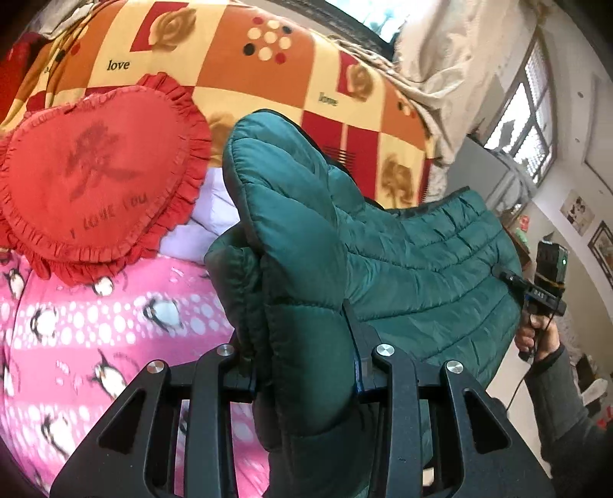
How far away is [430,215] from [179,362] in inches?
15.22

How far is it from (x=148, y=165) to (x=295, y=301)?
14.14 inches

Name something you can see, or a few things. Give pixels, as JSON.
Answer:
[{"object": "pink penguin blanket", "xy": [77, 326]}, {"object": "red heart-shaped cushion", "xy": [96, 180]}, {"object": "green quilted jacket", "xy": [414, 261]}]

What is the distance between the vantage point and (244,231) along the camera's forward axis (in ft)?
0.29

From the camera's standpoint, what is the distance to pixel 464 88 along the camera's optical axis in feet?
2.33

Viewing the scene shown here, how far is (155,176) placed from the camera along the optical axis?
0.31 m

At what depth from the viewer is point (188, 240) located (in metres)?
0.36

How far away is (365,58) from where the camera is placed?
0.61 meters

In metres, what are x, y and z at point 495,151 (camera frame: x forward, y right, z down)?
(1.028, 1.216, -0.634)

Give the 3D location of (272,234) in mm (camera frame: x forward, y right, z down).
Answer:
(86, -11, -6)

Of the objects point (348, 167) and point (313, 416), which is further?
point (348, 167)

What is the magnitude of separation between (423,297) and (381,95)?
0.66m

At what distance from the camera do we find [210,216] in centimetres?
40.5

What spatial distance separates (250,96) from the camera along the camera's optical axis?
43.1 centimetres

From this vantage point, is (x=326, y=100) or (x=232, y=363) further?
(x=326, y=100)

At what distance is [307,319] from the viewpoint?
0.08 metres

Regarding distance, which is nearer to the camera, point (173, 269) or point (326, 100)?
point (173, 269)

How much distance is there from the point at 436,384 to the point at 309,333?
50mm
